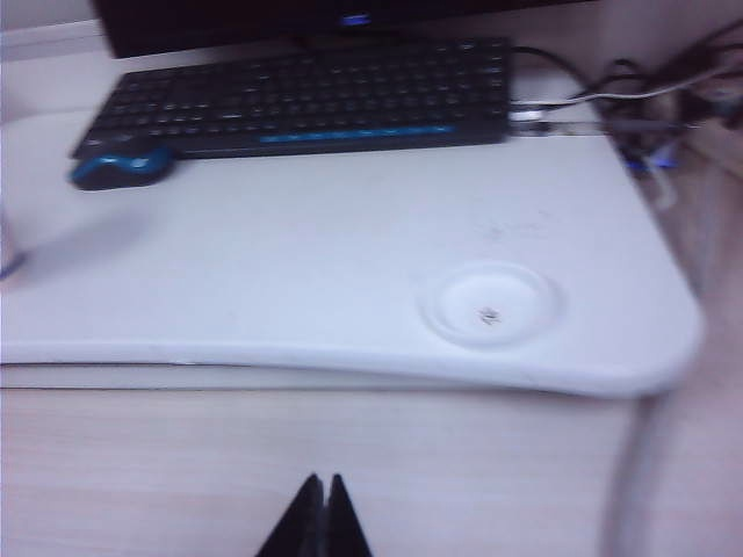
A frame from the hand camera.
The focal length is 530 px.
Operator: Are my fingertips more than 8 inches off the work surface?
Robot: No.
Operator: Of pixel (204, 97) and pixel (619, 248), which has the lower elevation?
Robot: Pixel (619, 248).
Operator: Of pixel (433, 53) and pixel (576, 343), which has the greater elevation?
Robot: Pixel (433, 53).
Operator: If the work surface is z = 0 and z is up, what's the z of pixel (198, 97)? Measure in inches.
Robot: Roughly 1.4 inches.
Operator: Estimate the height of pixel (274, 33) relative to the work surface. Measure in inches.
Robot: Roughly 3.2 inches.
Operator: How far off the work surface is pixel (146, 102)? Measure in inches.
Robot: Roughly 1.4 inches.
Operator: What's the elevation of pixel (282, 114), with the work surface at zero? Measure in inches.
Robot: Roughly 1.0 inches.
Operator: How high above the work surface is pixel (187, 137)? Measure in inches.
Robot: Roughly 0.7 inches.
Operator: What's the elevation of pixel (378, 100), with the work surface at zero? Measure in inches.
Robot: Roughly 1.2 inches.
